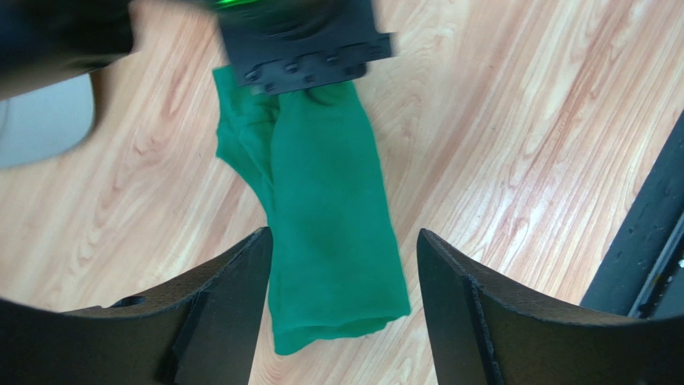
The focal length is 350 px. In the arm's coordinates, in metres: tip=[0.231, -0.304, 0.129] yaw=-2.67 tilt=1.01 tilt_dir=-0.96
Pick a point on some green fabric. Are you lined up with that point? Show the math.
Green fabric: pixel (295, 135)
Going straight down, the gripper lands at: (378, 239)
Offset right in the picture ≈ -0.059 m
Offset up in the picture ≈ 0.076 m
Picture right, in the arm's axes = (cos(yaw), sin(yaw)) = (cos(-2.67), sin(-2.67)) = (-0.891, -0.454)
Picture up, in the arm's axes = (-sin(yaw), cos(yaw)) = (0.454, -0.891)
Move = offset right × picture right + offset up × picture up = -0.059 × (-0.891, -0.454) + 0.076 × (0.454, -0.891) = (0.087, -0.041) m
Target = tip + move = (0.231, -0.304) + (0.087, -0.041) = (0.318, -0.345) m
Distance to move = √(0.087² + (-0.041)²) = 0.096 m
Lined up (within 0.02 m)? 0.096 ≥ 0.02, so no
